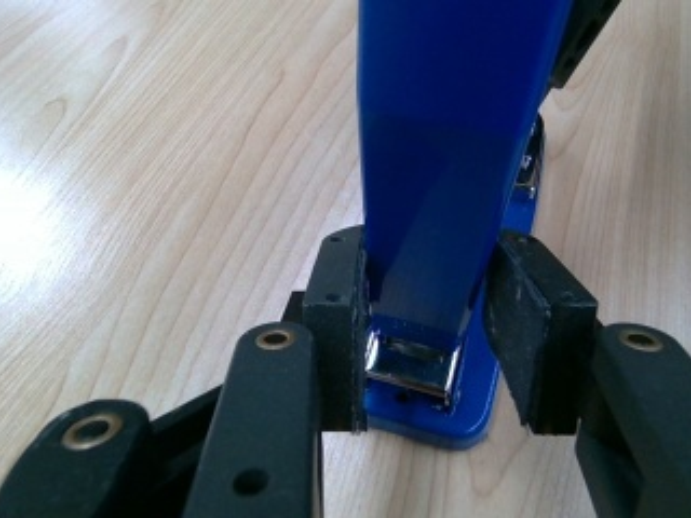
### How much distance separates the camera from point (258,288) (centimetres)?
16.3

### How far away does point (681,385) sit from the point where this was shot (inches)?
2.2

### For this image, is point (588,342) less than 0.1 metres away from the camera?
yes

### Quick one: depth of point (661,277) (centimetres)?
14.9

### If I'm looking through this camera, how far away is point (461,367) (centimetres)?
12.6

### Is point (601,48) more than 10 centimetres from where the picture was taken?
yes

